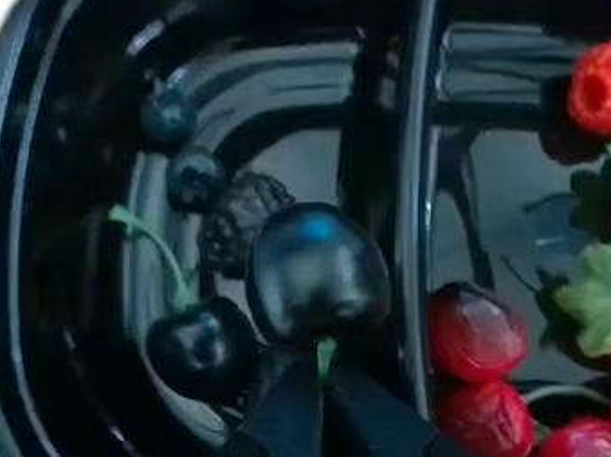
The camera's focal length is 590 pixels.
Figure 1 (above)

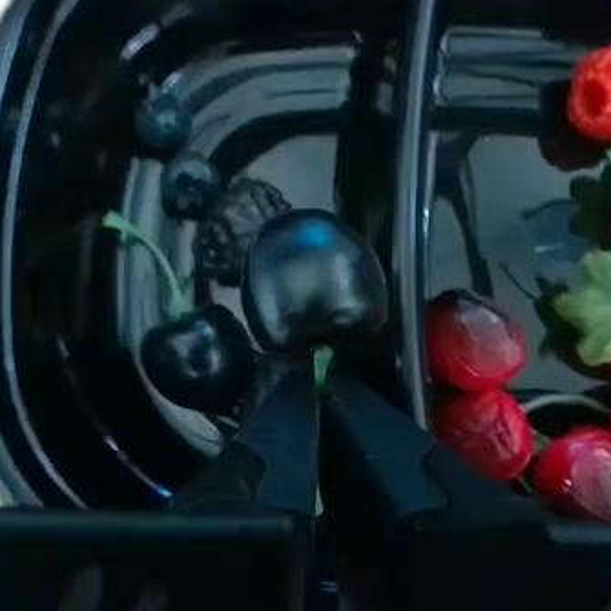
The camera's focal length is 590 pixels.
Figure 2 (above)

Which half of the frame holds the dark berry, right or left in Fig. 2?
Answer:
left
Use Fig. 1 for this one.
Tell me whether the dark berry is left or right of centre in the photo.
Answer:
left
